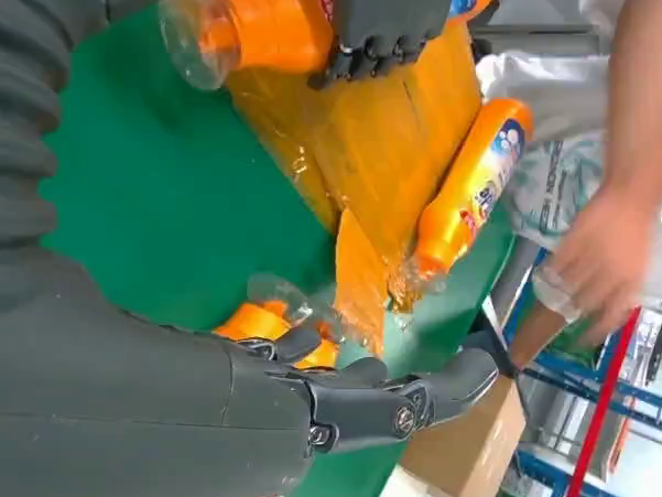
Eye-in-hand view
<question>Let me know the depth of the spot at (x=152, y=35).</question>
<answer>roughly 13 in</answer>
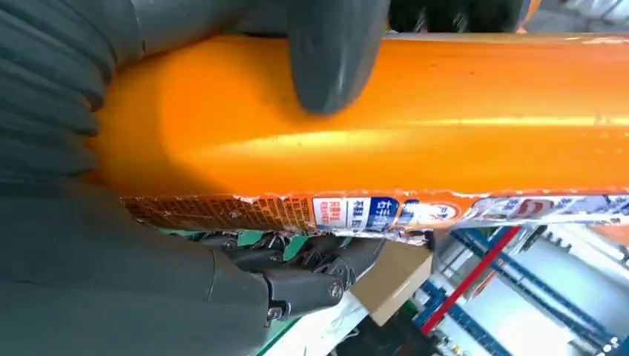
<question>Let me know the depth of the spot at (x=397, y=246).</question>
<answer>roughly 33 in</answer>
